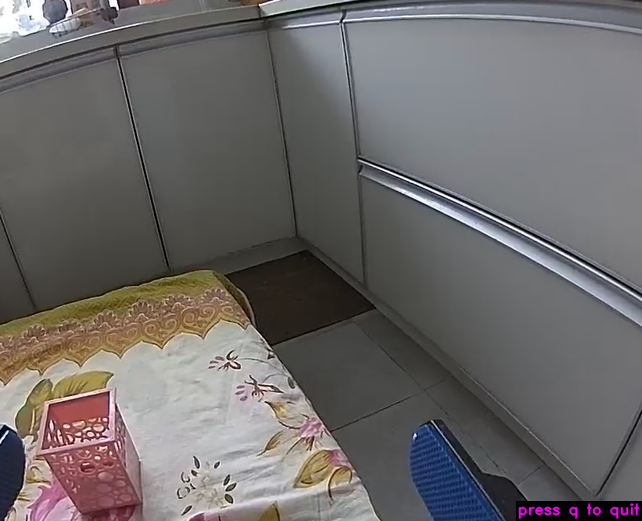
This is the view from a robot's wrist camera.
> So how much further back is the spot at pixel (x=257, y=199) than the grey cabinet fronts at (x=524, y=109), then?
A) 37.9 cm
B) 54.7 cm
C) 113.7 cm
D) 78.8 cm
D) 78.8 cm
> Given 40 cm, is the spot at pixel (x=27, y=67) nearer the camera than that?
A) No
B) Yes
A) No
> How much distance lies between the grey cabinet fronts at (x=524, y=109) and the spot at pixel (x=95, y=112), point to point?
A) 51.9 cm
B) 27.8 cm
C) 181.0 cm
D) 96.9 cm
D) 96.9 cm
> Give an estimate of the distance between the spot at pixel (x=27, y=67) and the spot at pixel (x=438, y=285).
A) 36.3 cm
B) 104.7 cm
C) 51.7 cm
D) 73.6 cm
B) 104.7 cm
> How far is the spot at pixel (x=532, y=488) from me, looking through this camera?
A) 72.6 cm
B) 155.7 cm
A) 72.6 cm
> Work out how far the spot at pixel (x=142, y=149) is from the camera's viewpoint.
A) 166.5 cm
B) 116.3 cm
B) 116.3 cm
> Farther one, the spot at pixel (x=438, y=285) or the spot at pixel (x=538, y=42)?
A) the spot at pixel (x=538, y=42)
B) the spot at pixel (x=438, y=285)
B) the spot at pixel (x=438, y=285)
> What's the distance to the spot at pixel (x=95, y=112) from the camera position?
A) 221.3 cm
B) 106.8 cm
B) 106.8 cm
